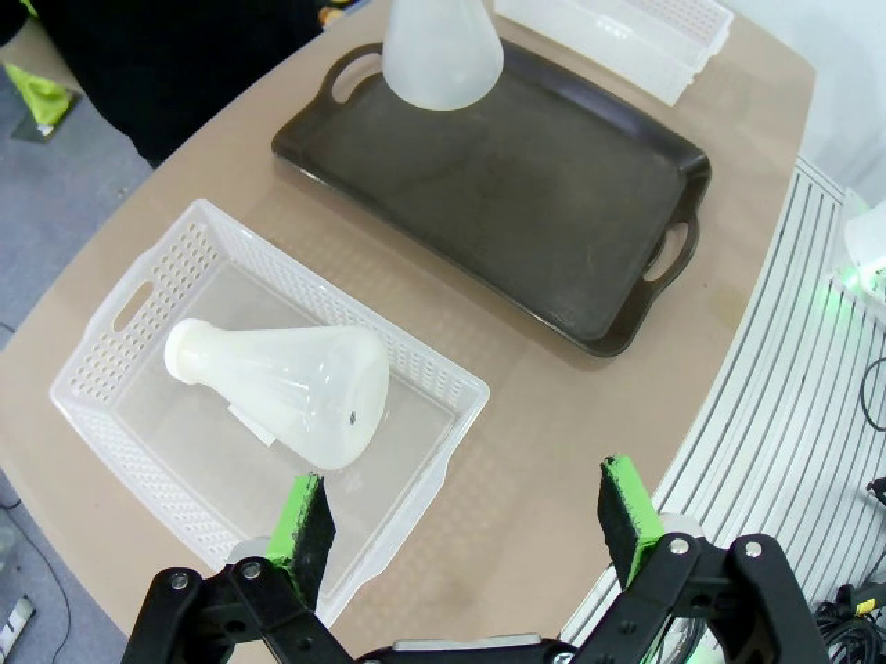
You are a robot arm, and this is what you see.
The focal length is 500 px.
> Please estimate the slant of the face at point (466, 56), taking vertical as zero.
15 deg.
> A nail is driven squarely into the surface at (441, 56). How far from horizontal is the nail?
13 deg.
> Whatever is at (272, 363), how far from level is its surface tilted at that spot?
19 deg.
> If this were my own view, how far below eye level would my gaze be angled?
71 deg.
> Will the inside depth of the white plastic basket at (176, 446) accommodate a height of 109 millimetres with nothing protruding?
Nope.
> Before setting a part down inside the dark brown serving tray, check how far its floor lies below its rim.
23 millimetres.
